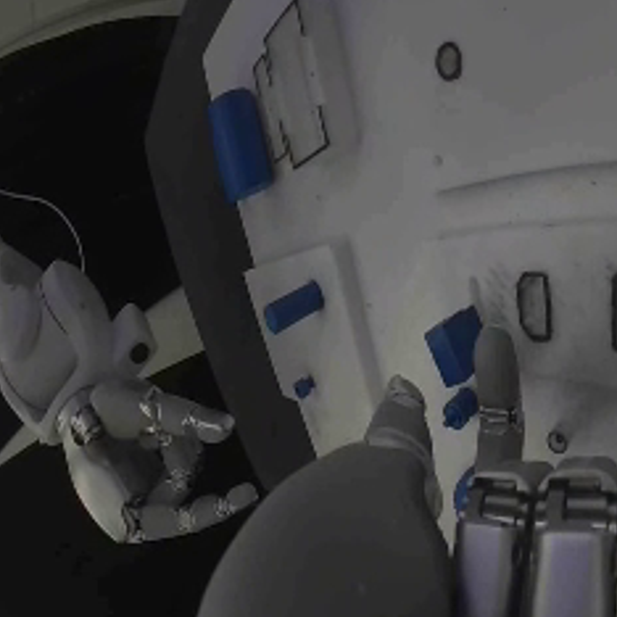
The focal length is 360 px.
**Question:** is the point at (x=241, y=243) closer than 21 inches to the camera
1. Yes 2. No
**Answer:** 1

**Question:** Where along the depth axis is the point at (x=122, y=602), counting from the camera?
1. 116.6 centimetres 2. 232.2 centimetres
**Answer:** 1

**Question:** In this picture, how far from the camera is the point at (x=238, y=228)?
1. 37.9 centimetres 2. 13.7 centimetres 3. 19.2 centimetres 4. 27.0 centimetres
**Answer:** 1

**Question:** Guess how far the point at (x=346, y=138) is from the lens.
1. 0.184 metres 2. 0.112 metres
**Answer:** 1

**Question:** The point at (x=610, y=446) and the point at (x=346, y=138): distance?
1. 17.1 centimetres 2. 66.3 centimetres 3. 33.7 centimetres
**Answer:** 1

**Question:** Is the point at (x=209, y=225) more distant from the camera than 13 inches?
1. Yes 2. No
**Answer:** 1

